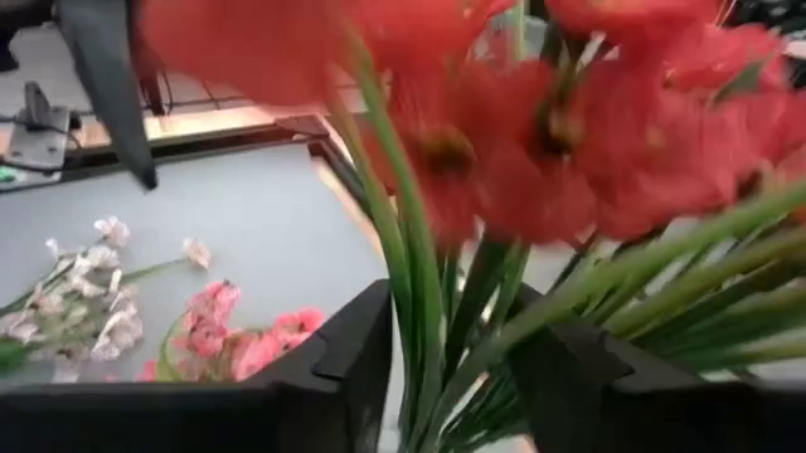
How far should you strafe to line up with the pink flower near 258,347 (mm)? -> 117mm left
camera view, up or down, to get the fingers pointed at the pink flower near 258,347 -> down
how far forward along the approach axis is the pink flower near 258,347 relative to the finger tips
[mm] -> around 144mm
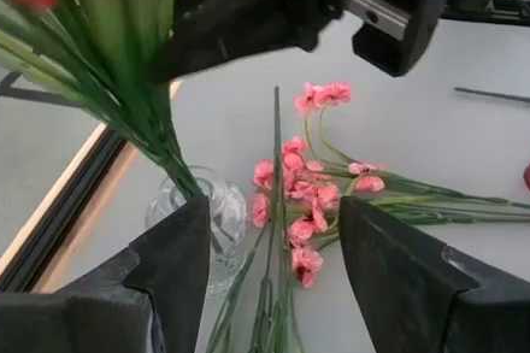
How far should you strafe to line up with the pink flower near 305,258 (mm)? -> 42mm right
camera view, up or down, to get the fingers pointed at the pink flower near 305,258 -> down
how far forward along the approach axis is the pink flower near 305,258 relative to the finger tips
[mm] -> around 162mm
